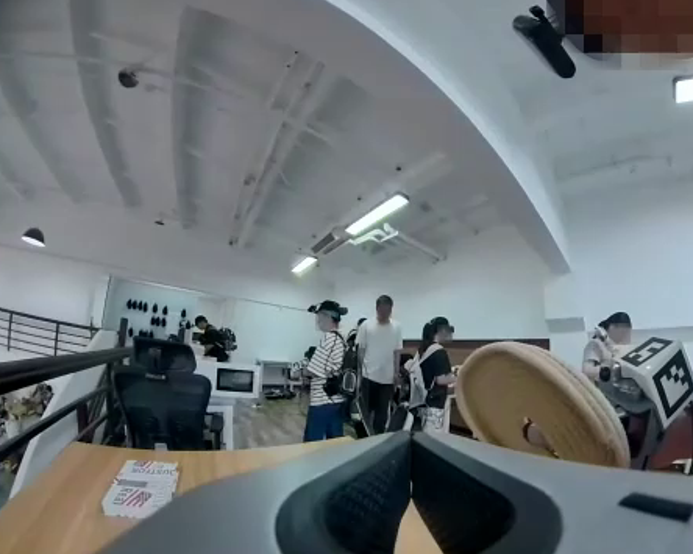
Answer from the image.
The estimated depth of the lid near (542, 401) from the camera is 125 mm.
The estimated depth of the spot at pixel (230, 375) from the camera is 1626 mm.
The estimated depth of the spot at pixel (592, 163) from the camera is 1619 mm.
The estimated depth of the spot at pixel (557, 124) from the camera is 1507 mm.
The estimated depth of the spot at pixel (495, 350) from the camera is 165 mm.
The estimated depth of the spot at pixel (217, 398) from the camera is 1531 mm.
